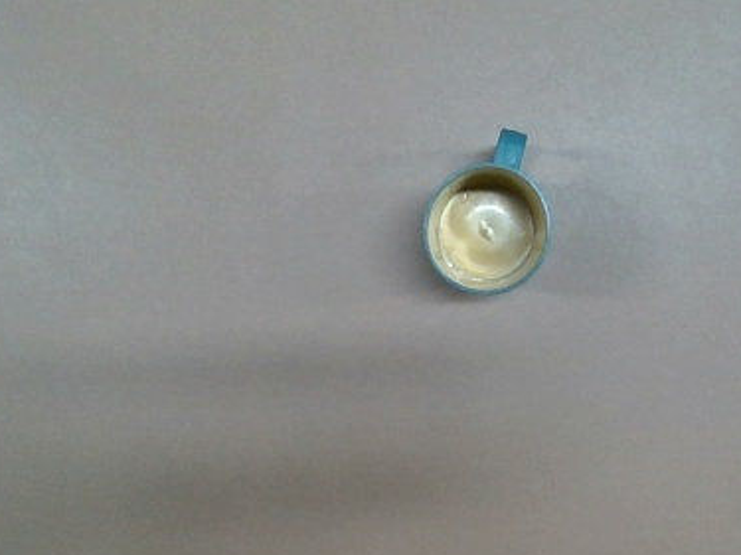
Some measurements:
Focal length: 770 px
Input: Find the true width of the cup at pixel x=485, y=232.
Output: 9.0cm
